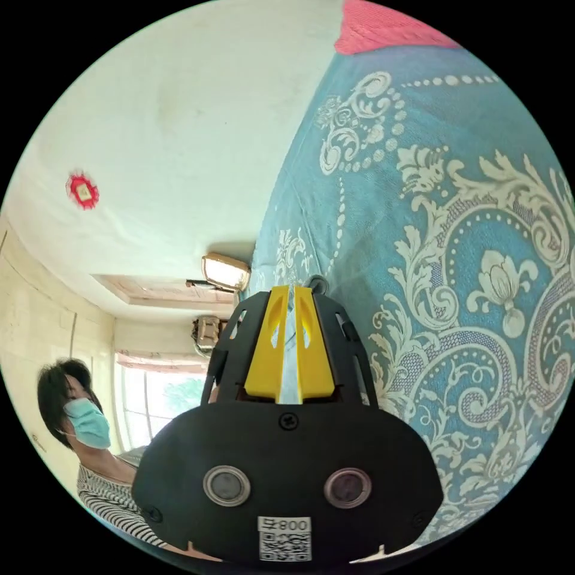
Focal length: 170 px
depth of point <141, 324> - 2877 millimeters
estimated 3D distance, point <206, 215> to point <150, 230> - 455 millimeters
depth reading for point <416, 289> - 145 millimeters
direct distance point <336, 156>–point <141, 324> - 4476 millimeters
measured depth of point <411, 244> - 149 millimeters
